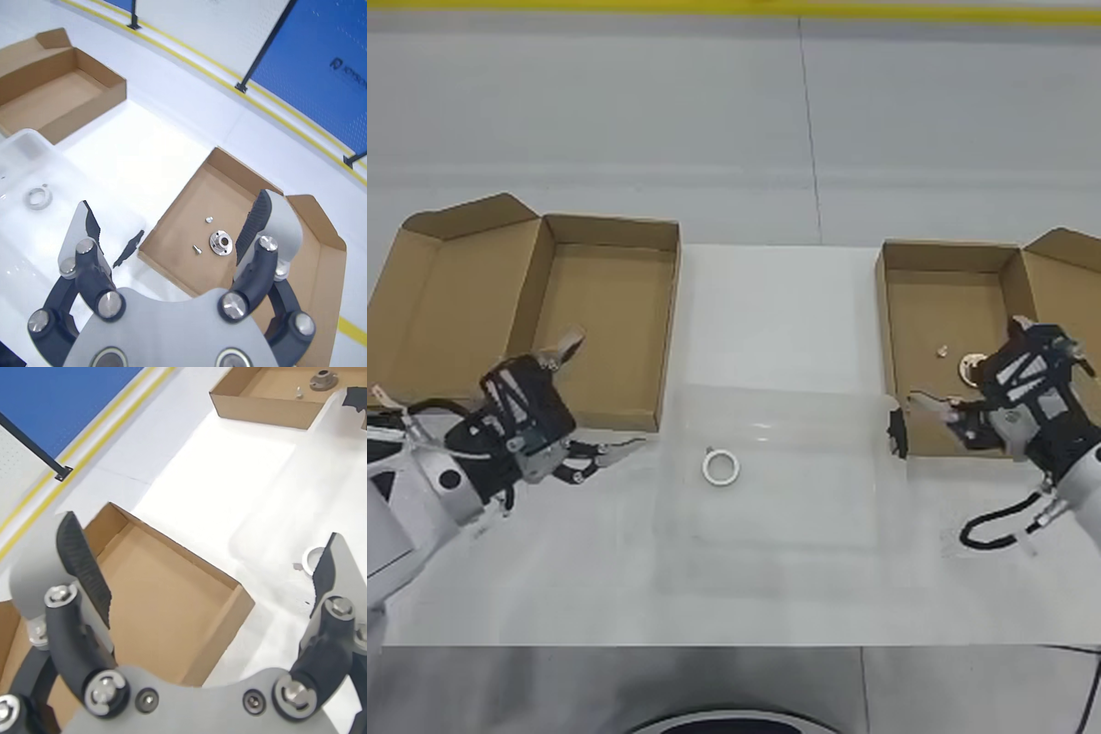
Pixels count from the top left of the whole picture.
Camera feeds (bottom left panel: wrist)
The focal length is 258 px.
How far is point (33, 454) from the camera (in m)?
1.76
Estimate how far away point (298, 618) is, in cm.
31.7
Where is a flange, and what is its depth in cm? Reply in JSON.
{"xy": [322, 380], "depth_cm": 50.0}
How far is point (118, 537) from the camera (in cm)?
51.7
